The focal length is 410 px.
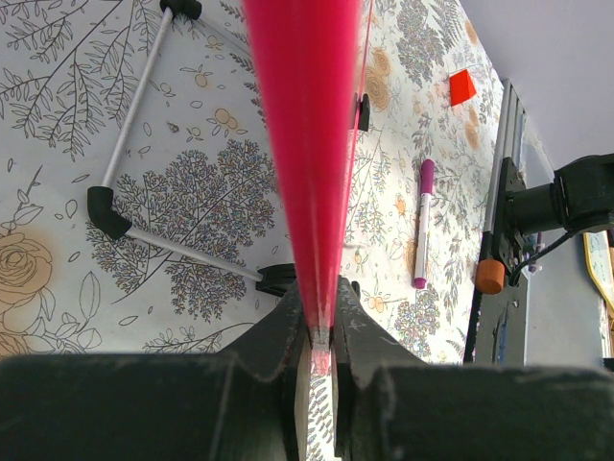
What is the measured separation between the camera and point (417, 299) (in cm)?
37.0

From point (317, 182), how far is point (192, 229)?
178mm

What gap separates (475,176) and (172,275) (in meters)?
0.44

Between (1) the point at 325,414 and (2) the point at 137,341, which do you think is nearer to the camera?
(2) the point at 137,341

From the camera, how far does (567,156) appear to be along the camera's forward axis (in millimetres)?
818

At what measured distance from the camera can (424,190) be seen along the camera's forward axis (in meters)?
0.42

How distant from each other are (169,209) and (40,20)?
0.341 ft

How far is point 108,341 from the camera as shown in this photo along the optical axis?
187 millimetres

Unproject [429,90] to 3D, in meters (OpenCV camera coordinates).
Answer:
(0.146, -0.167, 0.487)

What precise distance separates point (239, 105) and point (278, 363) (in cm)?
22.8

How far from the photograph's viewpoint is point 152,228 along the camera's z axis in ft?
0.70

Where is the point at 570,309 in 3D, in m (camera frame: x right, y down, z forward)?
(0.465, 0.140, 0.701)

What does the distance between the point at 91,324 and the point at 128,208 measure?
0.06 metres

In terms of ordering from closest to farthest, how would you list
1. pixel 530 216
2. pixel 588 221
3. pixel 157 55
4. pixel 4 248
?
pixel 4 248
pixel 157 55
pixel 588 221
pixel 530 216

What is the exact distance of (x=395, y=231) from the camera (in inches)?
14.53

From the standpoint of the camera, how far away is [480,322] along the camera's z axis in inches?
17.50

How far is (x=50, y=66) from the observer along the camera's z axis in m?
0.20

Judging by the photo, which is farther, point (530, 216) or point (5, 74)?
point (530, 216)

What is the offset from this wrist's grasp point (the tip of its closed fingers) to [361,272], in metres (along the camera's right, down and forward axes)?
(0.038, 0.012, 0.174)

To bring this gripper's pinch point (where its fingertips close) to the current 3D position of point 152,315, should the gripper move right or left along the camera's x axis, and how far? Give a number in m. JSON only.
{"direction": "left", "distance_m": 0.080}

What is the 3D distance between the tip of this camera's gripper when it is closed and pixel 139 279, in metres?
0.10

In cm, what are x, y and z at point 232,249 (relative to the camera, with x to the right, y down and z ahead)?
(-4.3, 1.1, 24.4)

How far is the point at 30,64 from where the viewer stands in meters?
0.19

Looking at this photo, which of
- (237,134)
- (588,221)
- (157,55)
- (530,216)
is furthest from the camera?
(530,216)

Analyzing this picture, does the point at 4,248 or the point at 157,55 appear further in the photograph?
the point at 157,55

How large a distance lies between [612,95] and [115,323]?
2.816ft

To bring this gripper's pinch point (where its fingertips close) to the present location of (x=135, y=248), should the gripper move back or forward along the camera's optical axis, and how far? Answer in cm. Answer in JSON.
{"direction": "forward", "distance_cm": 5.6}
